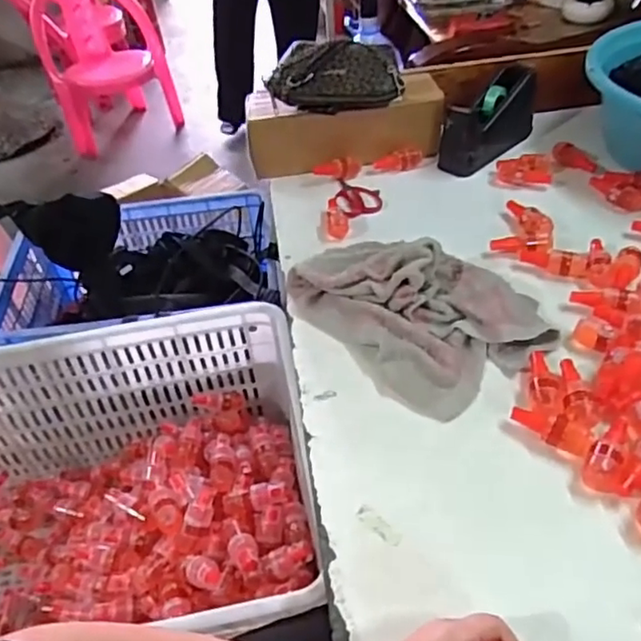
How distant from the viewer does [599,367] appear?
63.8 cm

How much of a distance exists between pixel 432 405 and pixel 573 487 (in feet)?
0.491

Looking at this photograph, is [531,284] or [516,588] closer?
[516,588]

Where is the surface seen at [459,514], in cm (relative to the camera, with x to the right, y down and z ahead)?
(12.6, 17.6, 55.2)

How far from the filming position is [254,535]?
2.400ft

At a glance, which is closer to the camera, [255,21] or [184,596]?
[184,596]

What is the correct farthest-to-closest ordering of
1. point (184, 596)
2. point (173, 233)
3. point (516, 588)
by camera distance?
point (173, 233)
point (184, 596)
point (516, 588)

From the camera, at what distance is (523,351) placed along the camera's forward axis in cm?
66.9

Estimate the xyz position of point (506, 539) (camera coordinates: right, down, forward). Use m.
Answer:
(0.163, 0.192, 0.533)

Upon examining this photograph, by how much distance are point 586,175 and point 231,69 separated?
5.812 ft

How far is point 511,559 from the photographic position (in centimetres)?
51.9

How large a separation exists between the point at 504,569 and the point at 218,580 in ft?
1.054

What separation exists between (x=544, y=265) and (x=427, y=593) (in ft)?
1.438

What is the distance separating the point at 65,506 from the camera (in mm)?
936

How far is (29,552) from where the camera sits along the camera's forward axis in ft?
3.019

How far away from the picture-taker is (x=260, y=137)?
3.058 feet

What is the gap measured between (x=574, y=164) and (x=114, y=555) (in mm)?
854

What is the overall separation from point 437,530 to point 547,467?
0.413 ft

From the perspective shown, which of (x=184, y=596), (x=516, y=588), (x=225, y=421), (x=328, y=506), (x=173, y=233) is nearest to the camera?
(x=516, y=588)

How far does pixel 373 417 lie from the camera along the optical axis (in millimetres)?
621

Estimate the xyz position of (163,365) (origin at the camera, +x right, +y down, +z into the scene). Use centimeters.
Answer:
(-23.2, 6.7, 89.8)

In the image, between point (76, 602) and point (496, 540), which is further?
point (76, 602)

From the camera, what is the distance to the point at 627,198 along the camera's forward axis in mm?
841
